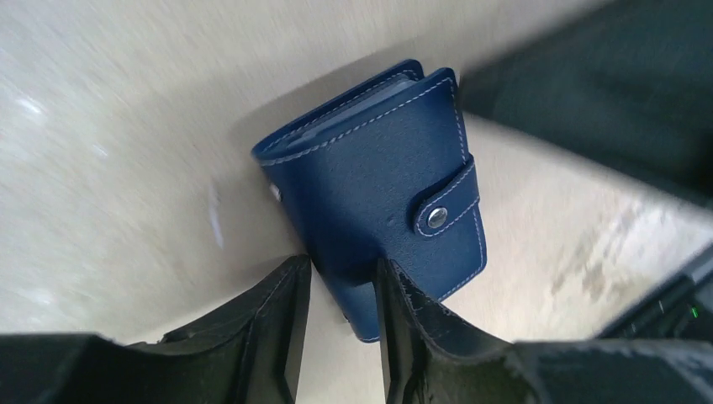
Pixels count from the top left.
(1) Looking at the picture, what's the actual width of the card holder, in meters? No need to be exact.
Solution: 0.08 metres
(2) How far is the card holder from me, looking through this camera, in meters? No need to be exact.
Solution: 0.13 metres
